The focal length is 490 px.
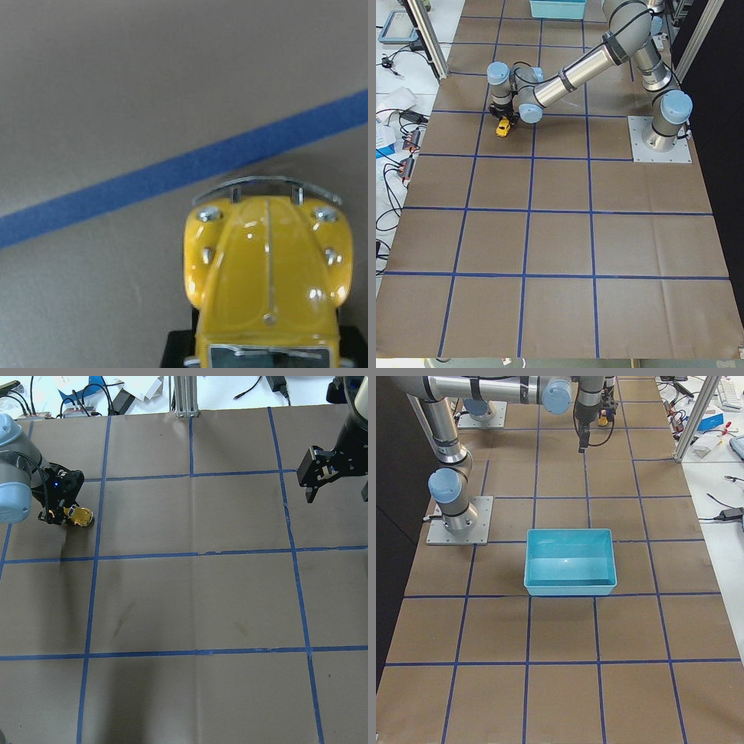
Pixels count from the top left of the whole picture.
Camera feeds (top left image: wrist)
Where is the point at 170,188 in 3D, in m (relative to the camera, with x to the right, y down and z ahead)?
(-0.004, 0.001, 0.162)

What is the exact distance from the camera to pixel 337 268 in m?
0.131

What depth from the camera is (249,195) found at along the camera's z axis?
156 millimetres

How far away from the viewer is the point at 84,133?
166 mm

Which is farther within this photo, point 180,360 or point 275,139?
point 275,139

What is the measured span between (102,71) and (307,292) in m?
0.096

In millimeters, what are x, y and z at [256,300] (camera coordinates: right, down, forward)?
(19, 30, 125)

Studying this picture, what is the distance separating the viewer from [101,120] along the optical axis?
16.4 centimetres

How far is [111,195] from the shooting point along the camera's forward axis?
0.543ft

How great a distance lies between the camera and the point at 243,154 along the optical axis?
158 millimetres

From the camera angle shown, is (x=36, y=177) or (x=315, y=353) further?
(x=36, y=177)

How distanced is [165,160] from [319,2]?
7.1 centimetres

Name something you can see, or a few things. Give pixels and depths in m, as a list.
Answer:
- car (270,284): 0.126 m

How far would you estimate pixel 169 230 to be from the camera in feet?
0.535

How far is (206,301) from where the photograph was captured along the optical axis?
13.0 cm

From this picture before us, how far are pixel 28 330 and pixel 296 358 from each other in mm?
97

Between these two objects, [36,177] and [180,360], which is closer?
[180,360]

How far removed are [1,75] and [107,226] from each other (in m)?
0.062
